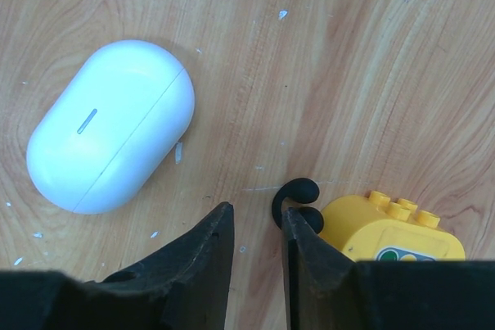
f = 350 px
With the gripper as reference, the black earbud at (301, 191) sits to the right.
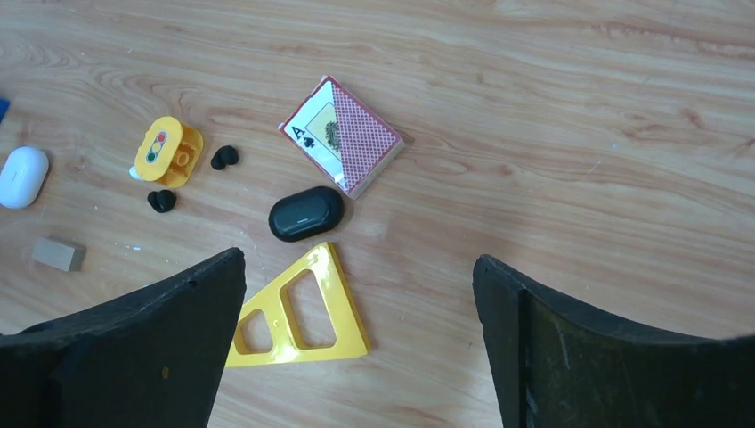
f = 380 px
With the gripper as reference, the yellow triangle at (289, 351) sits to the left.
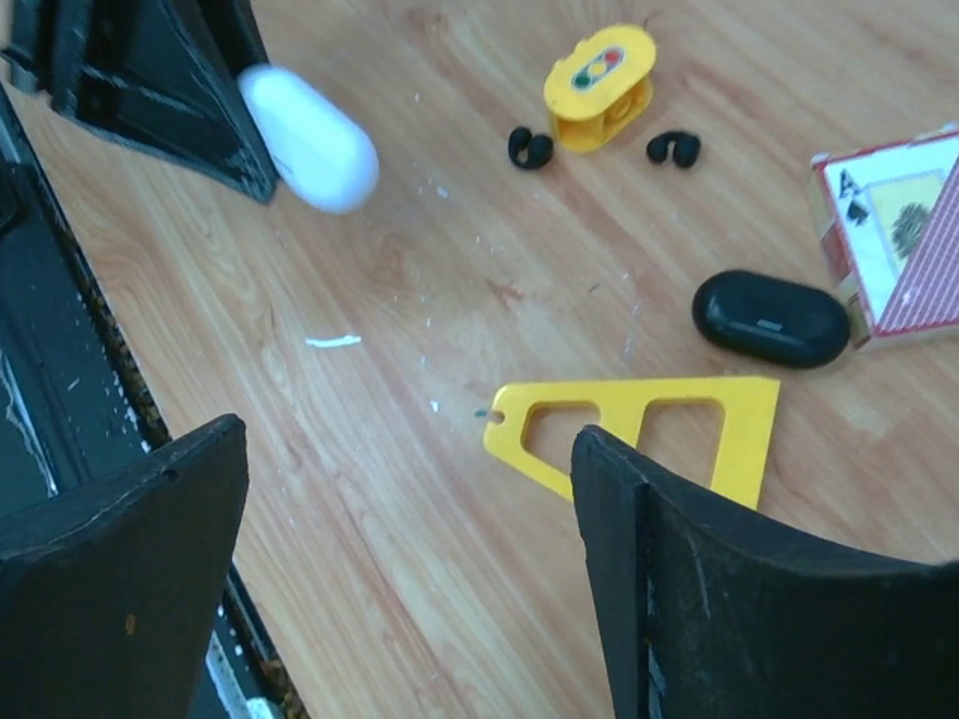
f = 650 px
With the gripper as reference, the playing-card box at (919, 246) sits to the right.
